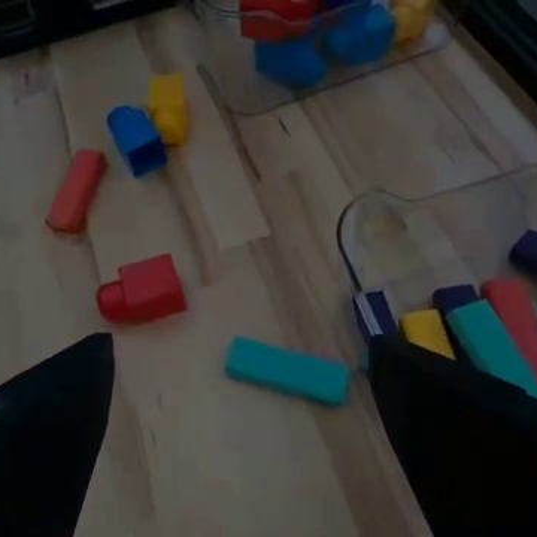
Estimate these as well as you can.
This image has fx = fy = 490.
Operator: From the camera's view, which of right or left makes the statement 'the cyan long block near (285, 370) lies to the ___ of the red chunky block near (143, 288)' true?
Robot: right
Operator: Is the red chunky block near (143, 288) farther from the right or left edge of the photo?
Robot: right
